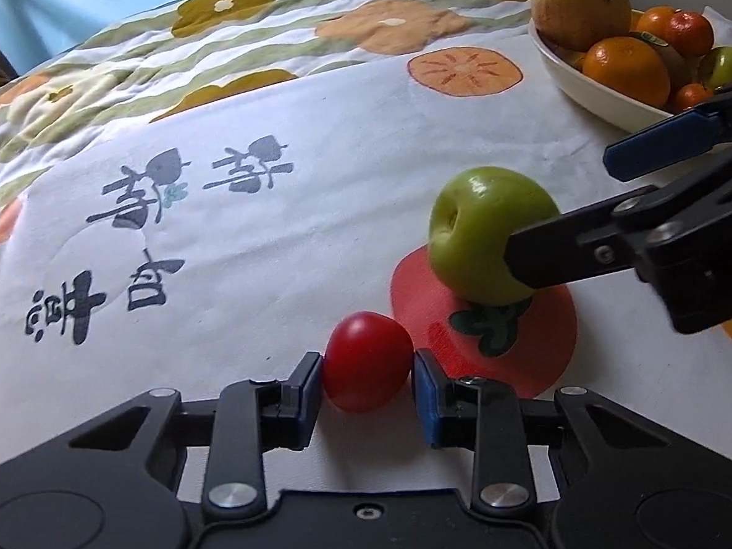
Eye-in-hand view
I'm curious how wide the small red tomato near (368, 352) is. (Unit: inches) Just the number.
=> 1.1
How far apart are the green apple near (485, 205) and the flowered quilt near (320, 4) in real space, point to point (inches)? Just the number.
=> 37.0
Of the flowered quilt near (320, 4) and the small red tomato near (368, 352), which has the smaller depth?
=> small red tomato
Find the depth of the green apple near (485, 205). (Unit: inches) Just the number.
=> 6.2
